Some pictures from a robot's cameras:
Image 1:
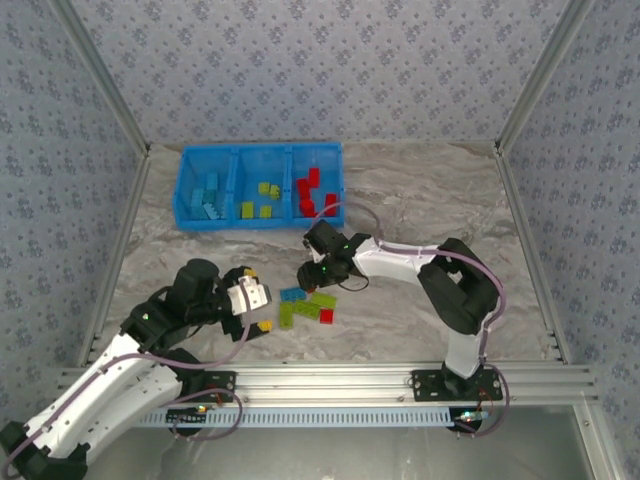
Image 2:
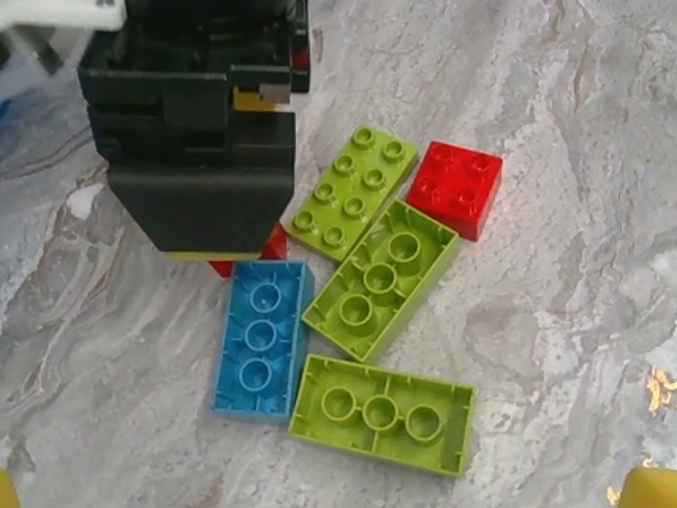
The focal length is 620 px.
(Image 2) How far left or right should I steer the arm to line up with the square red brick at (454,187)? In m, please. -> right by 0.058m
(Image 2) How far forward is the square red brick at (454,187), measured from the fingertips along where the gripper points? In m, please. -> approx. 0.179m
